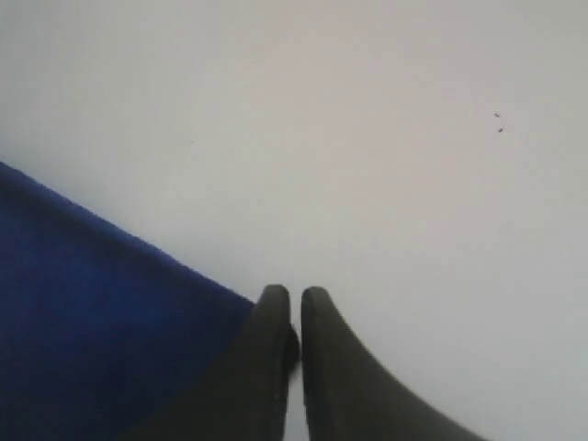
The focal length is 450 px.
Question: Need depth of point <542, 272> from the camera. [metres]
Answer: 0.16

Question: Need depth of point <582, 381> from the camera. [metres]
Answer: 0.15

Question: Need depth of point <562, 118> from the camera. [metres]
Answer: 0.18

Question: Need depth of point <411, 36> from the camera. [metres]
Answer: 0.20

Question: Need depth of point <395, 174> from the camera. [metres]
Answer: 0.18

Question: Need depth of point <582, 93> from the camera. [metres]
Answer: 0.18

